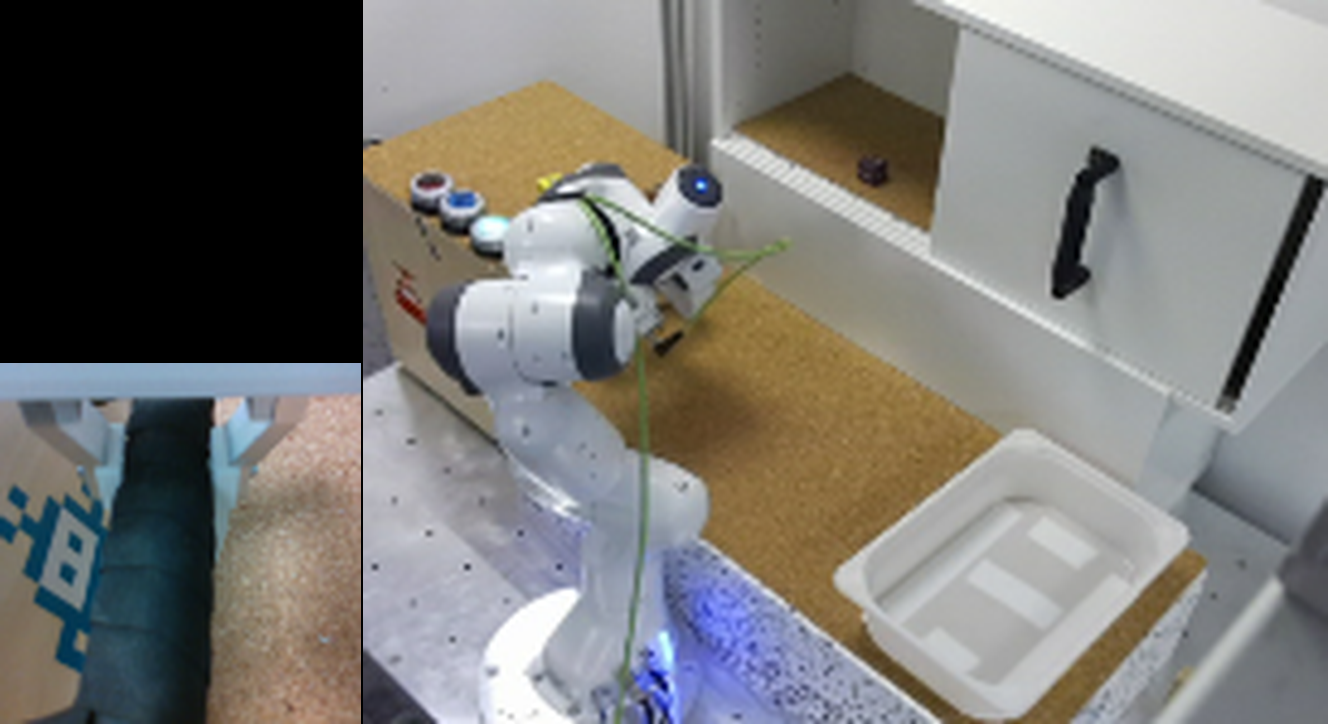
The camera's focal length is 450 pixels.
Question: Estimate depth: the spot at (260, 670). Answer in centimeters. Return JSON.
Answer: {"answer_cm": 25.5}

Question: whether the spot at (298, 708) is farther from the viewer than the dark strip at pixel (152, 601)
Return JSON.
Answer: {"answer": true}

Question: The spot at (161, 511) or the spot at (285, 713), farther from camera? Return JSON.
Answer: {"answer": "spot at (285, 713)"}

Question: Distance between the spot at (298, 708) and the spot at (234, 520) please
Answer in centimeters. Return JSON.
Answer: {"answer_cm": 14.0}

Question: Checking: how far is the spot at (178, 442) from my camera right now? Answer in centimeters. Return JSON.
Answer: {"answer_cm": 16.0}

